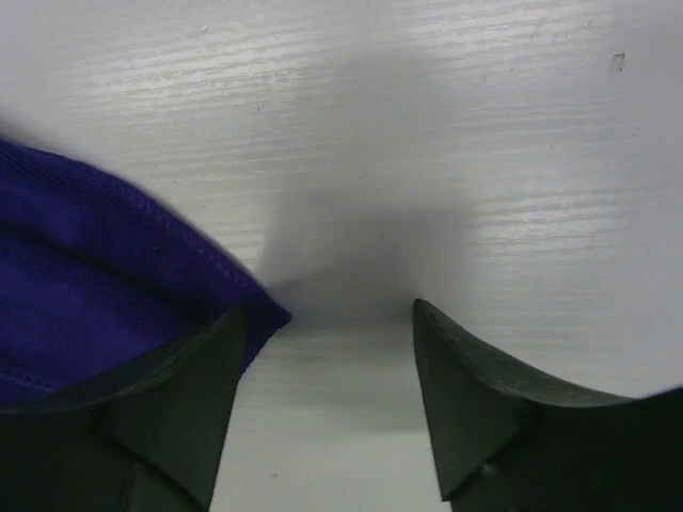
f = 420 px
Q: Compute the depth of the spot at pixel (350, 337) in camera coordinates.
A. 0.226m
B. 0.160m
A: B
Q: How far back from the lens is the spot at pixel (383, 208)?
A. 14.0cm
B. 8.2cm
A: A
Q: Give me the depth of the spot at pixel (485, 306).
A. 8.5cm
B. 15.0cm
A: B
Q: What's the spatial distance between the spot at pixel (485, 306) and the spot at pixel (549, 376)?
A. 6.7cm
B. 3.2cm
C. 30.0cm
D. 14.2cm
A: A
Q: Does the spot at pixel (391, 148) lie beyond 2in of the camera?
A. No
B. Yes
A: B
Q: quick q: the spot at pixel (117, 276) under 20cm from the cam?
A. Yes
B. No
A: A
